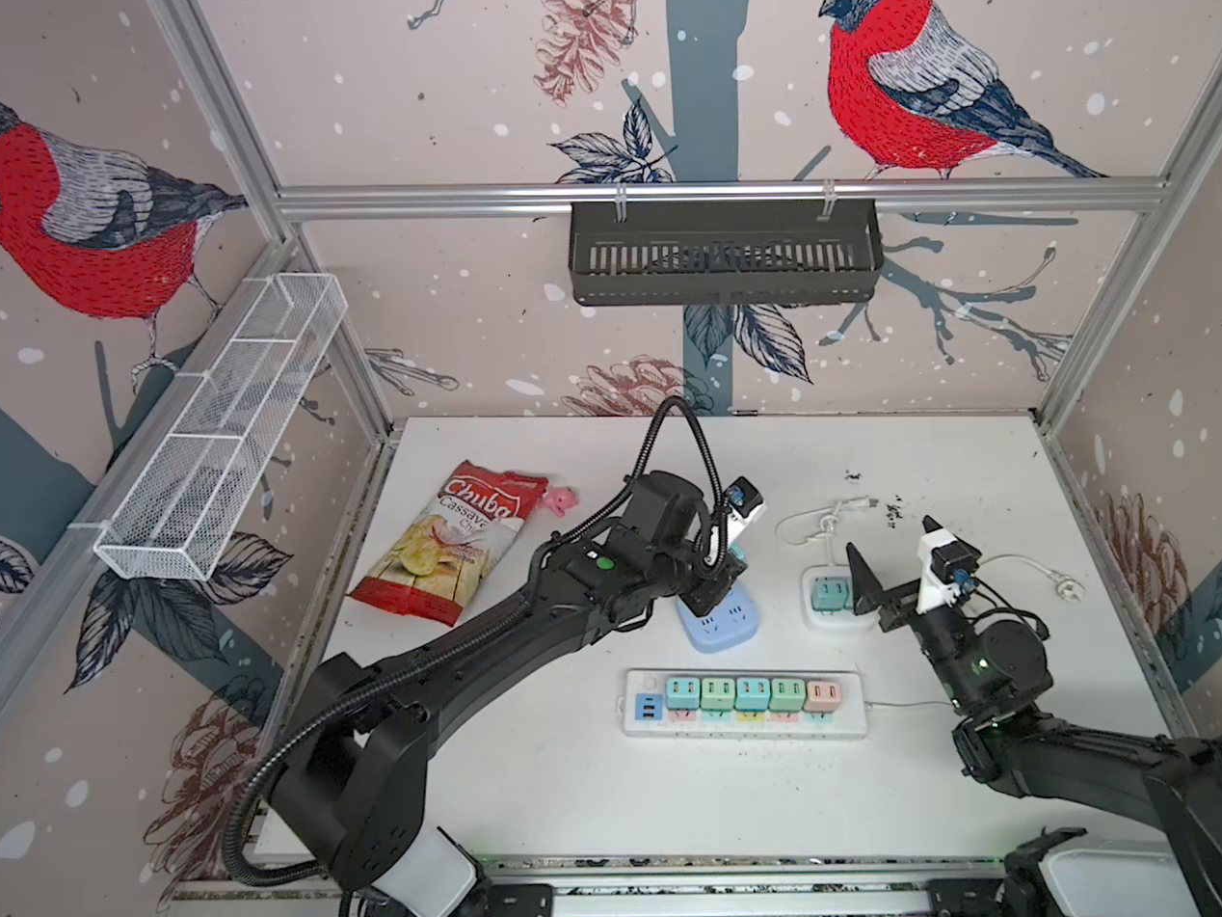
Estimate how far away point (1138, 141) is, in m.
0.908
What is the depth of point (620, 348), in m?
1.173
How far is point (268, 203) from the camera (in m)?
0.931
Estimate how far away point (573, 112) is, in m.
0.891
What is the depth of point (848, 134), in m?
0.919
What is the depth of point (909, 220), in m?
1.004
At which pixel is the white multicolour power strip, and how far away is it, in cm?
(732, 705), 85.6 cm
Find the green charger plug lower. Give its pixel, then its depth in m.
(788, 695), 0.839 m
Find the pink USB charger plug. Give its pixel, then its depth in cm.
(821, 697), 83.6 cm
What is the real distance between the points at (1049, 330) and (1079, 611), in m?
0.456
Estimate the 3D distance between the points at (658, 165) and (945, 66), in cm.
37.3
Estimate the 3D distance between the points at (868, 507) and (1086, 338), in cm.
44.7
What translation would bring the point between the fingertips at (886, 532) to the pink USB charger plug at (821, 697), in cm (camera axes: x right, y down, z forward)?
-6.9, 19.9, 2.6
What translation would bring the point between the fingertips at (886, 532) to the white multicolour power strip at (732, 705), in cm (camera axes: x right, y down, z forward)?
-17.4, 21.4, 4.6
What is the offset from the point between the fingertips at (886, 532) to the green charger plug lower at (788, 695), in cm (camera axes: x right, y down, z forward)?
-10.8, 19.7, 3.0
